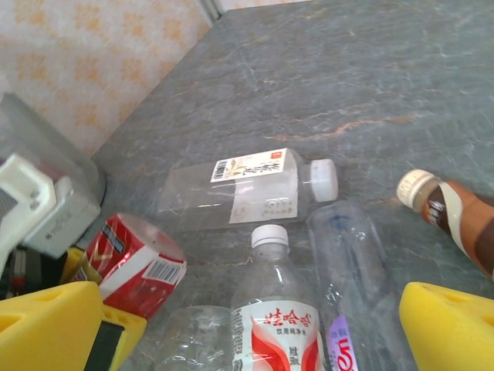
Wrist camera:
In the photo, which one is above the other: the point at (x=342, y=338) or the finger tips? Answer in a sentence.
In the photo, the finger tips are above the point at (x=342, y=338).
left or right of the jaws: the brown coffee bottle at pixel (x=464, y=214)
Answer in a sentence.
Measured against the claw, the brown coffee bottle at pixel (x=464, y=214) lies right.
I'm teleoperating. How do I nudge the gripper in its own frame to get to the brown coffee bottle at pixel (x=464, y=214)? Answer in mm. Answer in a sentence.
In the end effector's frame, the offset from the fingertips to the brown coffee bottle at pixel (x=464, y=214) is 147 millimetres right, 37 millimetres down and 107 millimetres forward.
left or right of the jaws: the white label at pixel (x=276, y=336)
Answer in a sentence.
Measured against the claw, the white label at pixel (x=276, y=336) lies right.
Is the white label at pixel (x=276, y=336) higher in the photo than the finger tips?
No.
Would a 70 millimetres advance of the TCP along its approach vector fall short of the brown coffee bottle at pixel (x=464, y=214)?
Yes
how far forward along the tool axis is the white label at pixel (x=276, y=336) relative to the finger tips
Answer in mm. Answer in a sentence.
Counting only the direction the gripper points, the white label at pixel (x=276, y=336) is ahead of the jaw tips by 60 millimetres.
